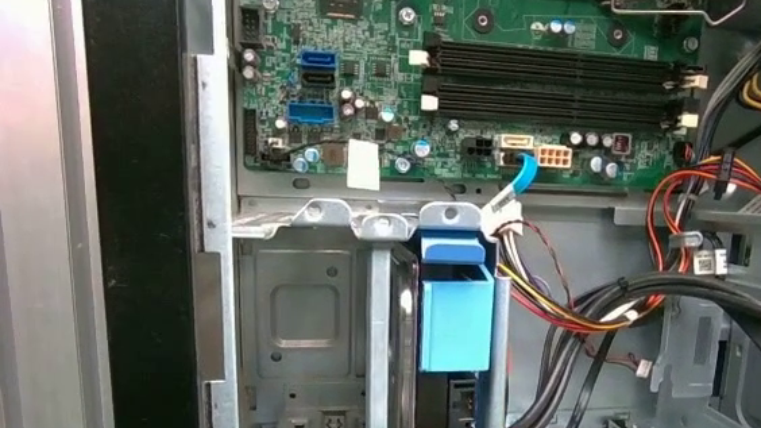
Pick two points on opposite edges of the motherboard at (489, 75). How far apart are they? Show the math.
True span ≈ 24.1 cm
Opposite edges: (240, 75), (699, 75)
Apparent span = 699 - 240 = 459 px
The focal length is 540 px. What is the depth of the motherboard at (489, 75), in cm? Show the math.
Depth = focal length · true span / apparent span = 540 · 24.1 / 459 = 28.4 cm
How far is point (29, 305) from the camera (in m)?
0.284
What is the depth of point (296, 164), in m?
0.270
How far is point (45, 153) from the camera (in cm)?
27.2
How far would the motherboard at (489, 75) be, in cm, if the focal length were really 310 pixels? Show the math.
Depth = focal length · true span / apparent span = 310 · 24.1 / 459 = 16.3 cm
